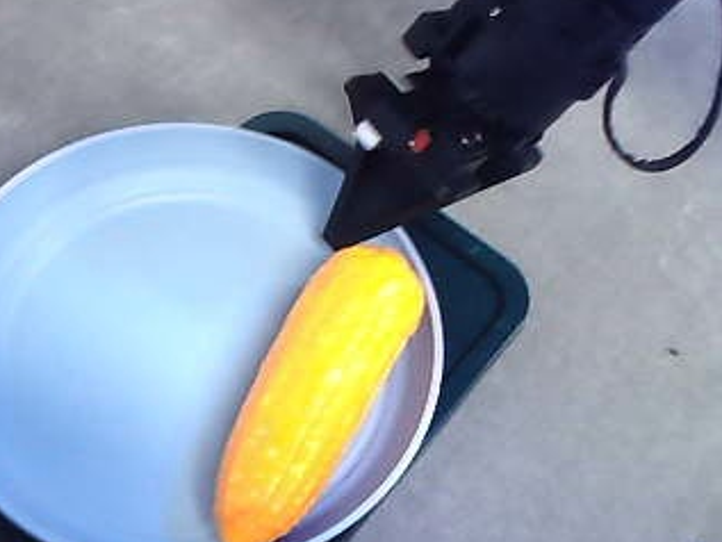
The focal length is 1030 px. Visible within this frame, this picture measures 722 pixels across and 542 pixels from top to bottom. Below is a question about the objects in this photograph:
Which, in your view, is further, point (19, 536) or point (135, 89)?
point (135, 89)

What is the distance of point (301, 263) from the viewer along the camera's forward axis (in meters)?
0.475

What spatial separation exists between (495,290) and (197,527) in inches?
6.83

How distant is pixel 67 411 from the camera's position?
0.425 m

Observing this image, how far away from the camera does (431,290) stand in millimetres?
461

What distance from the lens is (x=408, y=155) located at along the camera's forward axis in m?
0.413

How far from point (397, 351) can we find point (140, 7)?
0.799ft

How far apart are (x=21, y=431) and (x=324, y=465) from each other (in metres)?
0.122

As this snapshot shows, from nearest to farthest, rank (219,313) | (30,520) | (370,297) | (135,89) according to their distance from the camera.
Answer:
(30,520) → (370,297) → (219,313) → (135,89)

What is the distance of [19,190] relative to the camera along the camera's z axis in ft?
1.488

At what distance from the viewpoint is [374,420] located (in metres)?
0.433

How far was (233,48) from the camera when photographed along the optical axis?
542mm

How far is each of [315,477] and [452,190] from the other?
0.414ft

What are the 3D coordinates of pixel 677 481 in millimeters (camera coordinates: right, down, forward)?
(138, 92, 443)

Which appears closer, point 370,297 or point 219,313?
point 370,297

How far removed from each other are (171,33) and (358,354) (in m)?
0.222

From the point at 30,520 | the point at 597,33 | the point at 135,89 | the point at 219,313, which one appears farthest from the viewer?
the point at 135,89

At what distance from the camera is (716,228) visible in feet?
1.697

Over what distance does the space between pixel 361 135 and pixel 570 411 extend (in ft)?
0.502

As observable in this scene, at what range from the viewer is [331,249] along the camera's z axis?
48.0cm

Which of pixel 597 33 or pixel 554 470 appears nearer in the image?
pixel 597 33

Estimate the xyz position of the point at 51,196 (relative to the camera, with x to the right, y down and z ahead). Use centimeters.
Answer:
(-13.6, -3.2, 46.4)

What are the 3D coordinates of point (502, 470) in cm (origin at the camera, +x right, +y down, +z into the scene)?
(6.0, 8.5, 43.6)
